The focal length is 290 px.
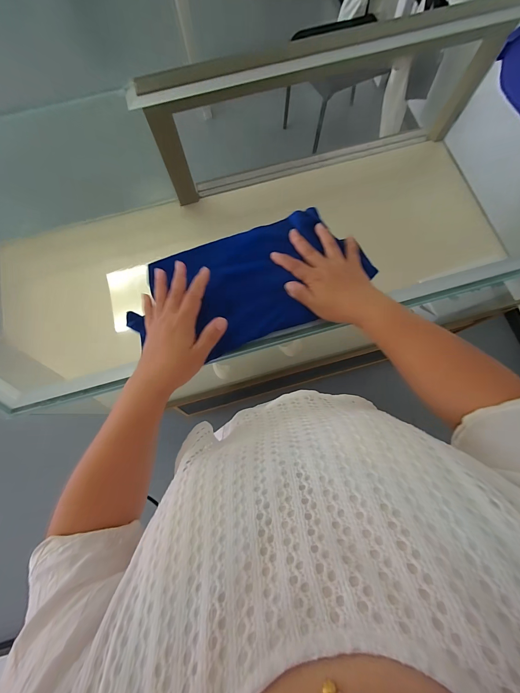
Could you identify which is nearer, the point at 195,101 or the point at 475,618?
the point at 475,618

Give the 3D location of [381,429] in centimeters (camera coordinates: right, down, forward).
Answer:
(9.7, 6.6, 23.5)

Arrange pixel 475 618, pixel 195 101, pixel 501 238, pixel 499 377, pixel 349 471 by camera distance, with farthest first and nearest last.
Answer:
1. pixel 501 238
2. pixel 195 101
3. pixel 499 377
4. pixel 349 471
5. pixel 475 618

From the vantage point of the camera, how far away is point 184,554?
7.79 inches

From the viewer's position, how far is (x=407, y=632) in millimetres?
142

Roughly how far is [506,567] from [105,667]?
8.68 inches

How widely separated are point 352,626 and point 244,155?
2.23 meters

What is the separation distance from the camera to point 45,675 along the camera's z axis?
6.81 inches

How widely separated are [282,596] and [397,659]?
0.190 feet

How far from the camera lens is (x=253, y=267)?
1.333ft

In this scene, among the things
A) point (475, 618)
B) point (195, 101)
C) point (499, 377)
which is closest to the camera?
point (475, 618)

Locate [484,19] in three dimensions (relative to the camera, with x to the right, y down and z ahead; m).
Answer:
(0.430, -0.628, 0.539)

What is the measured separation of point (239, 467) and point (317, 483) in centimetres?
6.7

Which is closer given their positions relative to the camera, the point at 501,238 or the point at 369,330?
the point at 369,330

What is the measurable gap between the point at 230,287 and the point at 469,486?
318 mm

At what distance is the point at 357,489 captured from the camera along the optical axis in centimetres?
20.0

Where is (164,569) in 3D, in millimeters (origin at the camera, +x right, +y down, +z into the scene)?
(-63, 147, 193)

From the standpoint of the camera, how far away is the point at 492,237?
0.73 meters

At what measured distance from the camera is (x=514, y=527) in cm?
16.0

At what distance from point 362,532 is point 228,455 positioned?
127mm

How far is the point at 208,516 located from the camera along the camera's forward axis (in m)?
0.21

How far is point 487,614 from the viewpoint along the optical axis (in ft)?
0.45

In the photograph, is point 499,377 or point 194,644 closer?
point 194,644
